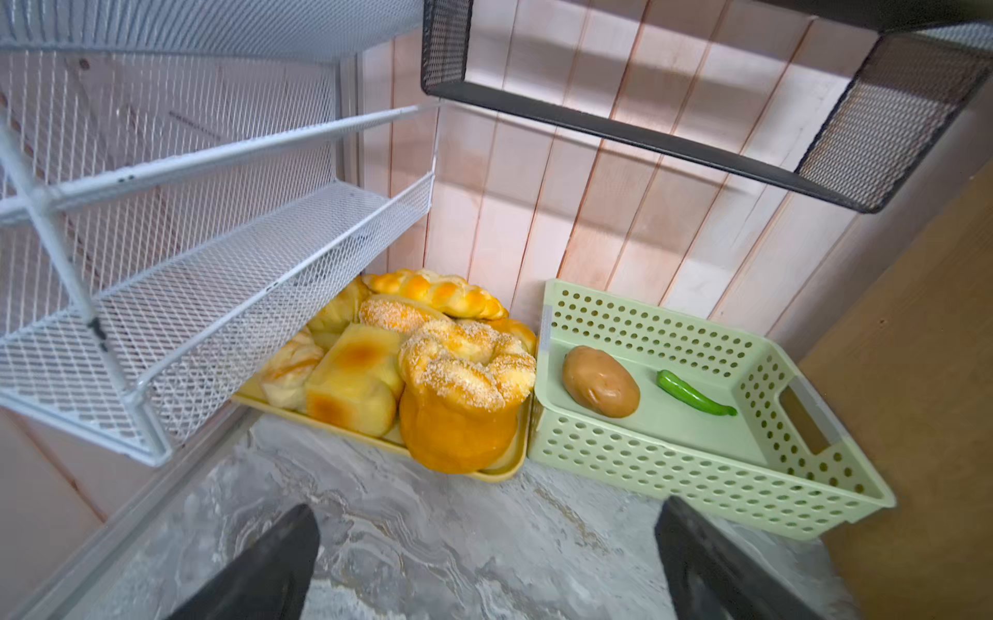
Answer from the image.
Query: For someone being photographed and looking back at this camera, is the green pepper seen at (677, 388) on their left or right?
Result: Left
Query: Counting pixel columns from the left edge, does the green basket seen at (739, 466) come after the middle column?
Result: Yes
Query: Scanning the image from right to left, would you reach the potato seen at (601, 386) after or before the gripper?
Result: Before
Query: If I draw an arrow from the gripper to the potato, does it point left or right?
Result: Right
